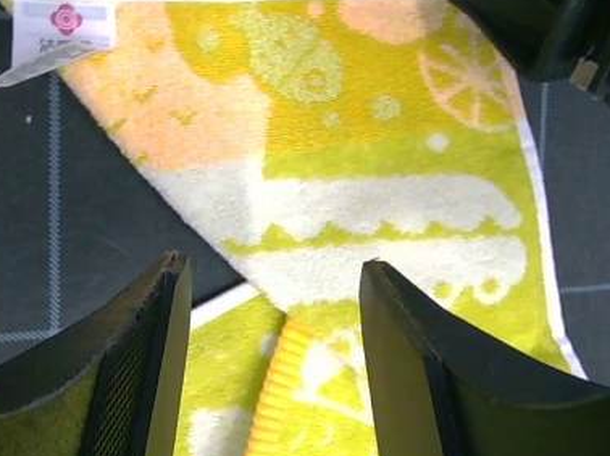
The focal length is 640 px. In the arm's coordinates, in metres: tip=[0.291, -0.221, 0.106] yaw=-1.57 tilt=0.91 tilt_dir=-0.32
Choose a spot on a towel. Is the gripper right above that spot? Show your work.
Towel: pixel (328, 121)
Going straight down, the gripper lands at: (182, 240)
Gap right in the image ≈ 0.054 m
Gap up in the image ≈ 0.045 m
Image right, in the arm's axes = (cos(yaw), sin(yaw)) = (cos(-1.57), sin(-1.57)) = (0.001, -1.000)
Image up, in the arm's axes = (-sin(yaw), cos(yaw)) = (1.000, 0.001)
Move = gap right × image right + gap up × image up = 0.054 × (0.001, -1.000) + 0.045 × (1.000, 0.001) = (0.045, -0.054) m
Goal = tip + move = (0.291, -0.221) + (0.045, -0.054) = (0.336, -0.275) m
Distance to move = √(0.045² + (-0.054)²) = 0.070 m
Lined up (within 0.02 m)? 0.070 ≥ 0.02, so no
